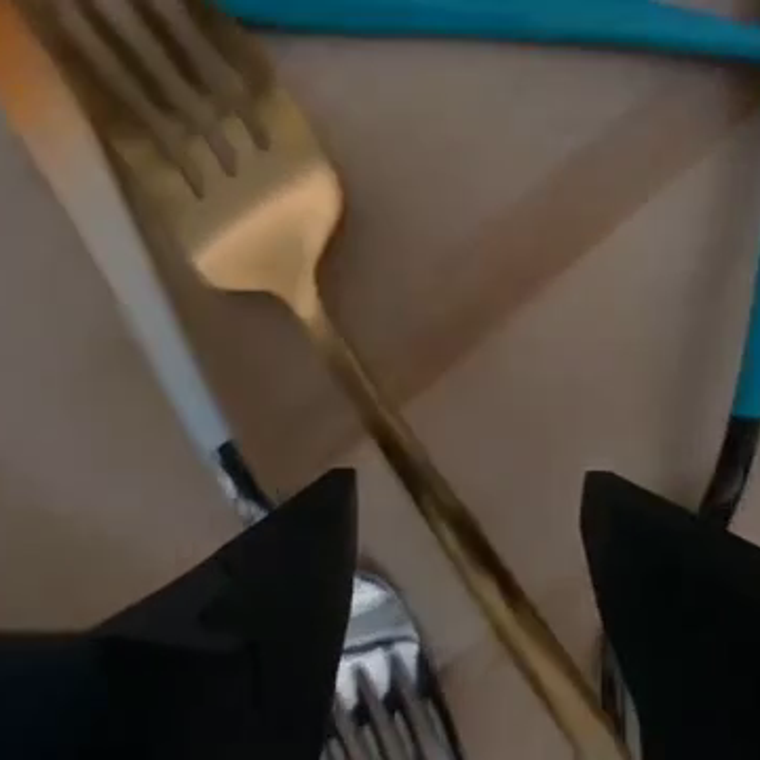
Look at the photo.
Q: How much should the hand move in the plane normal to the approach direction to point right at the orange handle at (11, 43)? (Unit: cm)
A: Left 6.7 cm, up 6.8 cm.
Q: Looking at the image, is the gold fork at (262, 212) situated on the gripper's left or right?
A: Left.
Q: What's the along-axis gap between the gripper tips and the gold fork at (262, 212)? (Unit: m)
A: About 0.007 m.
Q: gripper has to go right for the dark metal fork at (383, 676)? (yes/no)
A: No.
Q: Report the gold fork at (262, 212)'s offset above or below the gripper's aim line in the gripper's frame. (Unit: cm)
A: Up 4.5 cm.
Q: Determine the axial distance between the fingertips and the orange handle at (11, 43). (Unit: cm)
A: About 0.9 cm.
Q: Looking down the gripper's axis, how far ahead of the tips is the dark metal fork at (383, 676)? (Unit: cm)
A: About 0.9 cm.
